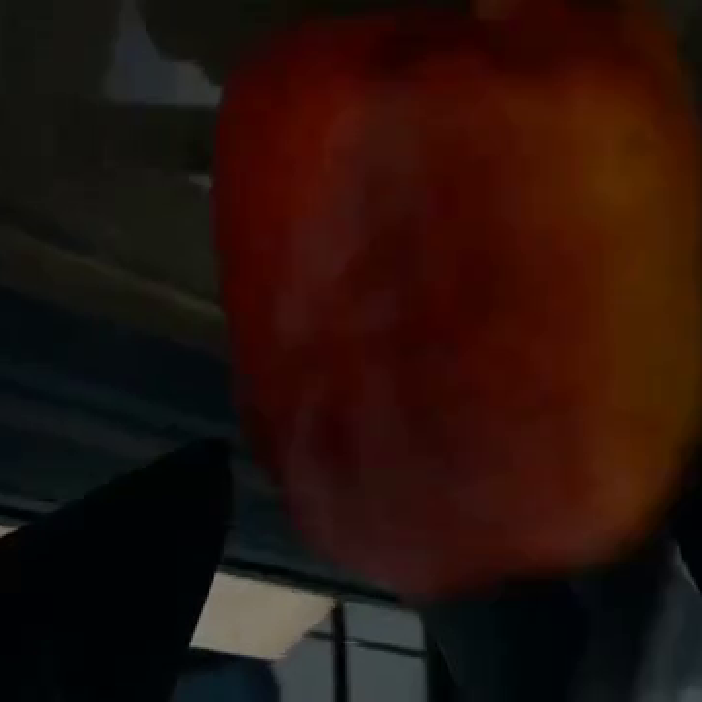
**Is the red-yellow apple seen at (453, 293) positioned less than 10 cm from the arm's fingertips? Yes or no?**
yes

